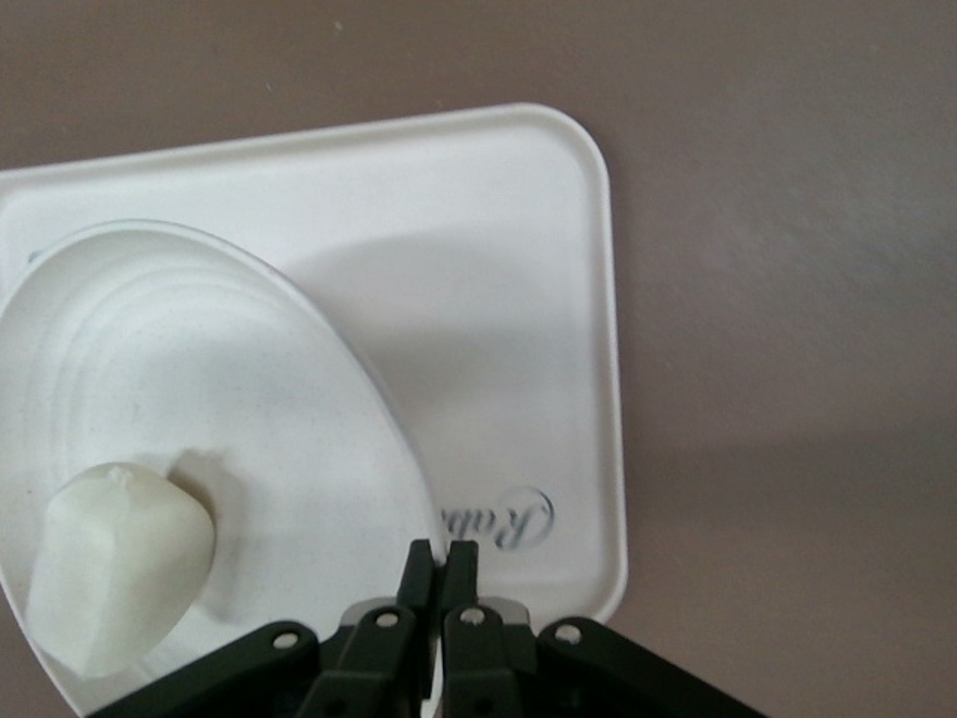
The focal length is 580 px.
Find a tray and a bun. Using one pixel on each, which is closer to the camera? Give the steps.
Tray: at (509, 299), depth ≈ 24.3 cm
Bun: at (120, 576), depth ≈ 16.9 cm
Comparison: 16.9 < 24.3
Closer to the camera: bun
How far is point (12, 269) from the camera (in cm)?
28.1
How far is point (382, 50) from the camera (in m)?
0.246
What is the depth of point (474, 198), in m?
0.241
